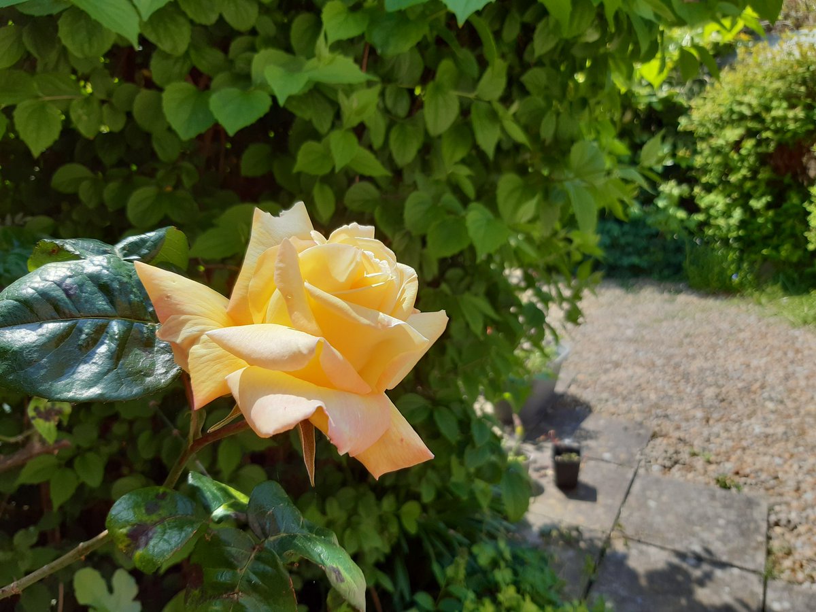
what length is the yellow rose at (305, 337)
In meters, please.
Around 0.122 m, longest side.
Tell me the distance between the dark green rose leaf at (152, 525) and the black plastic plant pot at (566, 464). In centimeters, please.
~158.1 cm
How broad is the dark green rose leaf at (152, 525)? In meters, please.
I'd put it at 0.032 m.
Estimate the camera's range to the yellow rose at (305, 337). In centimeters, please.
About 30.3 cm from the camera.
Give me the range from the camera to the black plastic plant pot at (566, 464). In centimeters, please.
The black plastic plant pot at (566, 464) sits about 185.7 cm away.
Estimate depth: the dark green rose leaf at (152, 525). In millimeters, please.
353 mm, roughly.
